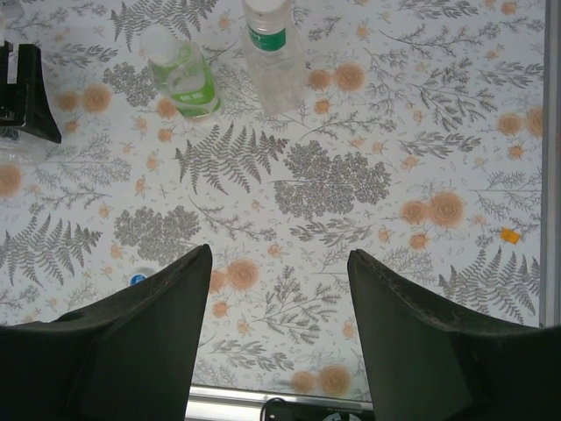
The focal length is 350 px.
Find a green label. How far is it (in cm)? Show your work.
Location: (269, 43)
Edges: (252, 38), (285, 40)
Span in pixels = sqrt((285 - 252)^2 + (40 - 38)^2) = 33 px
Actual span: about 3.1 cm
Depth = focal length * actual span / span in pixels = 350 * 3.1 / 33 = 32.9 cm
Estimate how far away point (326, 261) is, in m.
0.455
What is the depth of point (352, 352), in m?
0.444
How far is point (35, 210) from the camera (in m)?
0.483
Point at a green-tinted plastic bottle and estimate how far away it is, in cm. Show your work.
Location: (181, 76)
Edges: (153, 82), (204, 59)
Span in pixels = sqrt((204 - 153)^2 + (82 - 59)^2) = 56 px
Actual span: about 5.9 cm
Depth = focal length * actual span / span in pixels = 350 * 5.9 / 56 = 36.9 cm
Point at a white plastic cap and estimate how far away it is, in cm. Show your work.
Location: (159, 43)
Edges: (146, 55), (172, 34)
Span in pixels = sqrt((172 - 146)^2 + (55 - 34)^2) = 33 px
Actual span: about 3.1 cm
Depth = focal length * actual span / span in pixels = 350 * 3.1 / 33 = 32.9 cm
